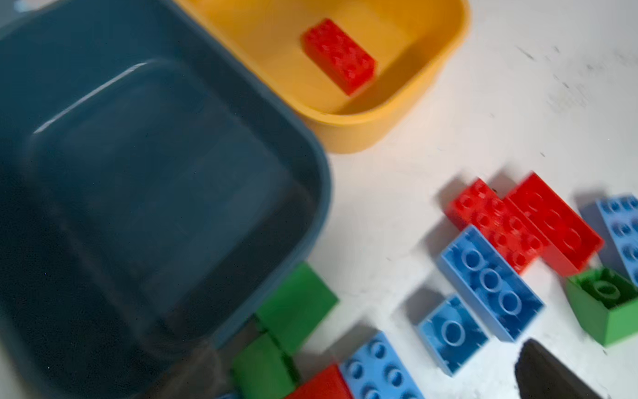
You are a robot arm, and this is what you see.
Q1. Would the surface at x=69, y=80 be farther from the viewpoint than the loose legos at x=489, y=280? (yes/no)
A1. Yes.

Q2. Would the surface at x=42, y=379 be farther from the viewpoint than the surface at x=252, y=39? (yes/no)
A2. No.

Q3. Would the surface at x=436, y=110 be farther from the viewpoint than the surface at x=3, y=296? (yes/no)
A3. Yes.

